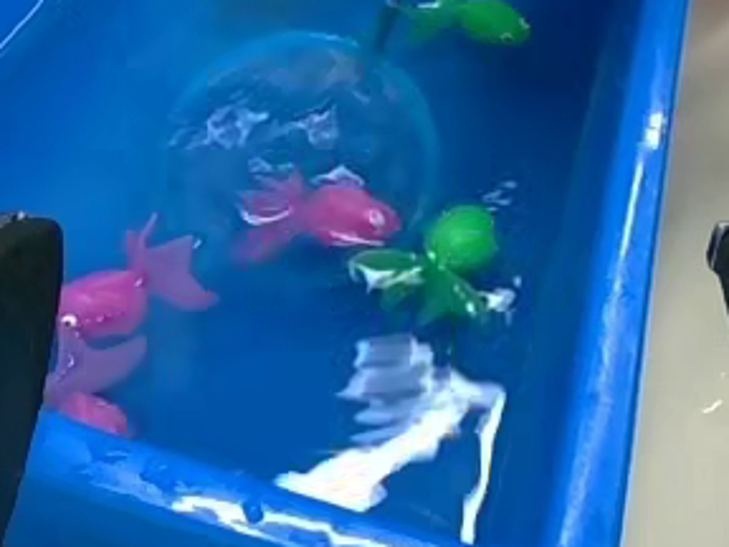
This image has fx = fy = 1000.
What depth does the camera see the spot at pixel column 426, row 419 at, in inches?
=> 8.8
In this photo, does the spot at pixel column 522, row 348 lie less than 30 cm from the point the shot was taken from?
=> Yes
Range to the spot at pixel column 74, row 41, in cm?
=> 29.0
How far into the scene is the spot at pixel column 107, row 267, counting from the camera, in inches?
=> 9.6
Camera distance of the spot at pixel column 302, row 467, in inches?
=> 8.5
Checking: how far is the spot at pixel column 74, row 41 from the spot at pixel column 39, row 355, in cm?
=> 22.0
